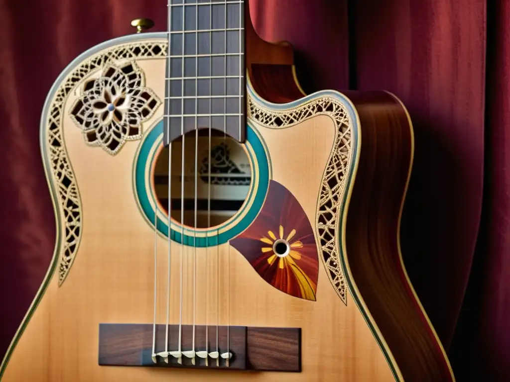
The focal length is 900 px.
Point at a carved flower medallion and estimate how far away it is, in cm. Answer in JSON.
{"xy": [114, 107], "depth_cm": 77.3}
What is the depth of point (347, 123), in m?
0.705
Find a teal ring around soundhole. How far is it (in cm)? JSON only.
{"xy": [209, 234], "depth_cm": 73.9}
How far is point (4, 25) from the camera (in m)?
0.944
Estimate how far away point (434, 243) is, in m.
0.818
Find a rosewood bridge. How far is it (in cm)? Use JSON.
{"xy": [236, 338], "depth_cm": 71.9}
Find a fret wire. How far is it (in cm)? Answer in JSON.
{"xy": [203, 97], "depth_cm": 75.2}
